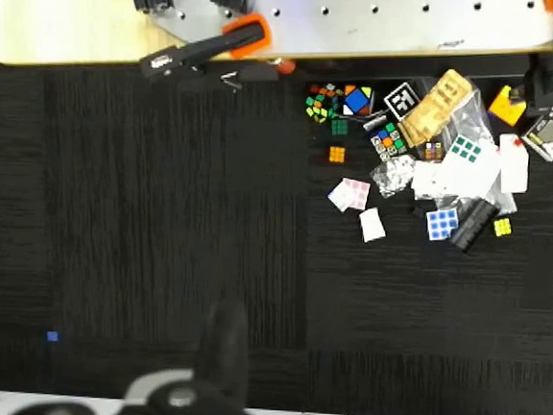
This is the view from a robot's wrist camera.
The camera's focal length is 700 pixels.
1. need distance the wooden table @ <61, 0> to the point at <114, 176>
Best guess: 1.09 m.
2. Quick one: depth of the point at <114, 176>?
Roughly 1.65 m from the viewpoint.
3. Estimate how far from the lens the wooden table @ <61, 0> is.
0.58 m or so.
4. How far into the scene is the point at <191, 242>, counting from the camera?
1.63 m from the camera.
